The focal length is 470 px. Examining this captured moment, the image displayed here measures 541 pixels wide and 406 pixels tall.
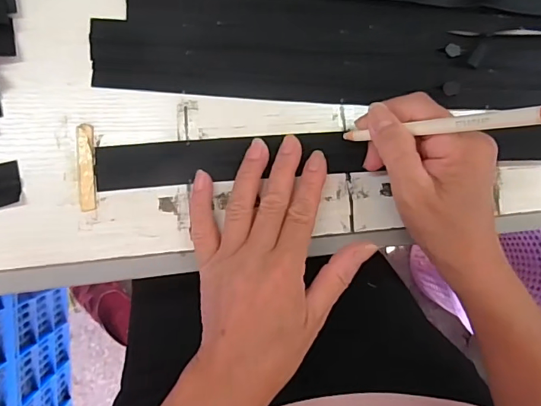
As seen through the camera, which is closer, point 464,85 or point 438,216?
point 438,216

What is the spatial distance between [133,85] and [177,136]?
0.155 ft

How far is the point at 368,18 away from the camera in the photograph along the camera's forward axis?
0.342 m

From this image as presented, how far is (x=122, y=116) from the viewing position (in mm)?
324

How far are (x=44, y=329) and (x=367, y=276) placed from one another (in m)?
0.667

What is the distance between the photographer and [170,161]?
1.308ft

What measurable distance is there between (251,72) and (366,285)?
0.966 ft

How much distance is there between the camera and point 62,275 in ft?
1.065

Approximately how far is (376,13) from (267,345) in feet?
0.815

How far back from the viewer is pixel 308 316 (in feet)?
0.990

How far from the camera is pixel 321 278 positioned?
1.007ft

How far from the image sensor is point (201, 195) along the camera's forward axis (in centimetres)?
31.5

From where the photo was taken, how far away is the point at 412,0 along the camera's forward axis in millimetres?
346

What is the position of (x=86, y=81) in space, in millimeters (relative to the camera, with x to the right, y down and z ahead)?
(-128, -85, 319)

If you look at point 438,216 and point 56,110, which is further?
point 56,110

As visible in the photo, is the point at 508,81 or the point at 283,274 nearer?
the point at 283,274

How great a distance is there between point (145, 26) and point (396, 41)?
0.182m

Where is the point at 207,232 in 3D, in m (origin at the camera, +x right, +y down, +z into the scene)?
(-0.042, 0.020, 0.315)

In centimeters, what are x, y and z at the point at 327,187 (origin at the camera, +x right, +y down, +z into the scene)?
(4.2, -1.1, 34.0)

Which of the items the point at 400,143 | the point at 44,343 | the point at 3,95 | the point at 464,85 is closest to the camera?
the point at 400,143

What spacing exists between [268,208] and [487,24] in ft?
0.715

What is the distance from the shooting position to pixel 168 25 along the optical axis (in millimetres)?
328

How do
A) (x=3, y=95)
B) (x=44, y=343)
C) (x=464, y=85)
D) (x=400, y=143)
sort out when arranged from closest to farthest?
(x=400, y=143), (x=3, y=95), (x=464, y=85), (x=44, y=343)
